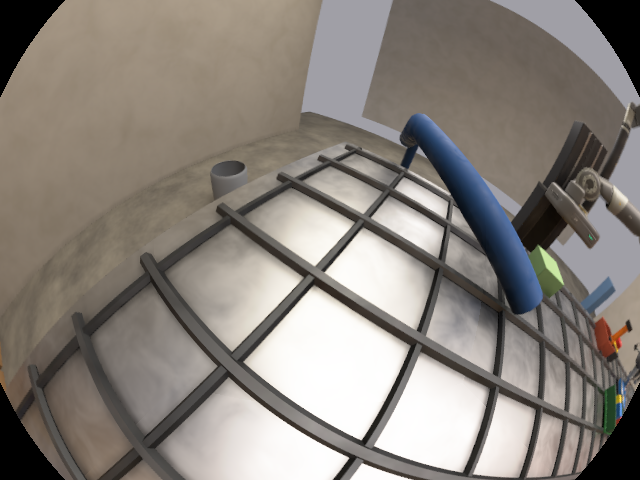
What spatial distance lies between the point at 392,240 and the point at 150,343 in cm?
33.1

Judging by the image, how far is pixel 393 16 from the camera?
2.473 meters

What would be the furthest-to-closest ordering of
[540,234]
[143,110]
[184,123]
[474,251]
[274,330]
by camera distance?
[184,123]
[143,110]
[540,234]
[474,251]
[274,330]

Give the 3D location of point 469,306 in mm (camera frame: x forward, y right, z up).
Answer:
(243, 218, -97)

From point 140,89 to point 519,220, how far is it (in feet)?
8.262

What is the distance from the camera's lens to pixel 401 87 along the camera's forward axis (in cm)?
351.6

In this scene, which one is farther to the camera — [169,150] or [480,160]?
[480,160]

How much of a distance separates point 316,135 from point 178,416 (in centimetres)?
312.9

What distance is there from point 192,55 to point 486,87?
4.814 m

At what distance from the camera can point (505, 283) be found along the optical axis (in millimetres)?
212

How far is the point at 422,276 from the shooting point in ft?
0.881

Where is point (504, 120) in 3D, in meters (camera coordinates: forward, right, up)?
(2.592, 3.720, 2.409)

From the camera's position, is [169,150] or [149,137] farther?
[169,150]

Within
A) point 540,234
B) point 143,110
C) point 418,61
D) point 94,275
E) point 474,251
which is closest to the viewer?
point 474,251

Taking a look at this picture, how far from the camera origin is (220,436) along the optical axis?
10.6 centimetres

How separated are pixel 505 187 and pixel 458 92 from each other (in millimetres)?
2280

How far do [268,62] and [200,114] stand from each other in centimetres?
95.9

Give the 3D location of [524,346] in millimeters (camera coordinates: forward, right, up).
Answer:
(197, 337, -176)

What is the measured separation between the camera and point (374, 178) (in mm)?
441

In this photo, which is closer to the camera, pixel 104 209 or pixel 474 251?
pixel 474 251

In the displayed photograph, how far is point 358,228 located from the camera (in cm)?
29.9

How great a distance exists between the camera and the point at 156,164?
138.5 centimetres

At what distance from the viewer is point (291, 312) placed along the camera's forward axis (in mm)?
205
